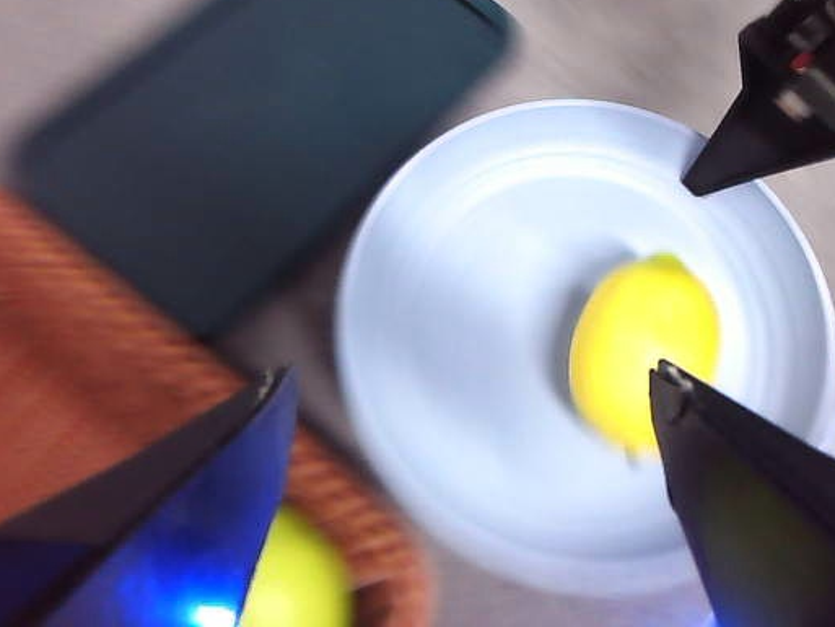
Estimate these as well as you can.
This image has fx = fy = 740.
Swinging the camera right or left would put the lemon @ x=650, y=310 closer to the centre of view. Which is it?
A) left
B) right
=> B
Which side edge of the image is the lemon @ x=650, y=310 close to, left or right?
A) left
B) right
=> B
